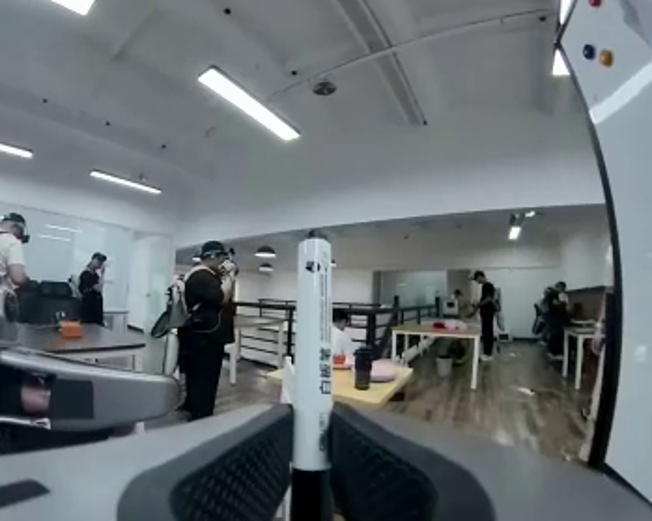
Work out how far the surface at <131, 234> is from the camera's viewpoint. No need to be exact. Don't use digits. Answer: four hundred ninety-five centimetres
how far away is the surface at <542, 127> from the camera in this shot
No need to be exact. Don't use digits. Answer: two hundred sixty-four centimetres
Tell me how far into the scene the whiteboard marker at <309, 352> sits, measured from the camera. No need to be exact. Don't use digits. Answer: twelve centimetres
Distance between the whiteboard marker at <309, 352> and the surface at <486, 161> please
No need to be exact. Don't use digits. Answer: three hundred sixty centimetres
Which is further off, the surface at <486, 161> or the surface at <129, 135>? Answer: the surface at <129, 135>
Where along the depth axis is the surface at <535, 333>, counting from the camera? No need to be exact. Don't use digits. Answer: four hundred sixty-two centimetres
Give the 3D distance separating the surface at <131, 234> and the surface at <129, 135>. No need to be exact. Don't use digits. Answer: two hundred two centimetres
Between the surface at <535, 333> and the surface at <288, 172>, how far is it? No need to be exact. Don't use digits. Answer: five hundred thirty-three centimetres
